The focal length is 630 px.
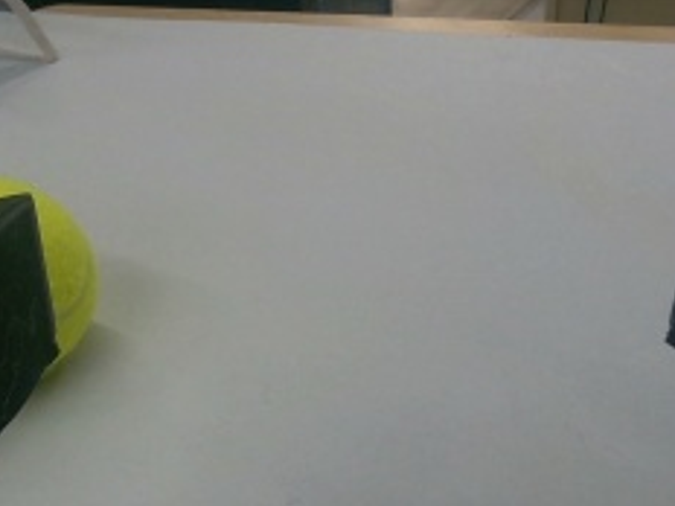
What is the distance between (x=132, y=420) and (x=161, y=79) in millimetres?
306

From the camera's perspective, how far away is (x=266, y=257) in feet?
0.80

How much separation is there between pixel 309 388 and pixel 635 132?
0.680 ft

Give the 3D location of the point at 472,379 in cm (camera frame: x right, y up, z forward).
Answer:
(3.9, -3.6, 18.4)

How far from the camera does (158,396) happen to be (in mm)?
190

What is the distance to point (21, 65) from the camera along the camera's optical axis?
0.49 metres

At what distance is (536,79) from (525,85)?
12mm

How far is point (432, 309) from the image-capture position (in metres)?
0.21

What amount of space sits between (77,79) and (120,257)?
0.839ft

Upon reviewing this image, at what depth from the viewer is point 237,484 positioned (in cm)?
16.3

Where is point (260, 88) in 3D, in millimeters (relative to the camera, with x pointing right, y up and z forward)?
(-49, 105, 398)

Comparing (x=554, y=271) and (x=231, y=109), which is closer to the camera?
(x=554, y=271)

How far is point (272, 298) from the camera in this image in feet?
0.73

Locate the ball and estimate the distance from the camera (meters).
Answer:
(68, 266), 0.179 meters

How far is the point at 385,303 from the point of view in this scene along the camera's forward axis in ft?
0.70

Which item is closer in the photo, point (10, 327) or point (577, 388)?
point (10, 327)

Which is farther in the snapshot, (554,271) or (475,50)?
(475,50)

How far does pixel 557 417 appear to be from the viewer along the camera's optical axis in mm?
171
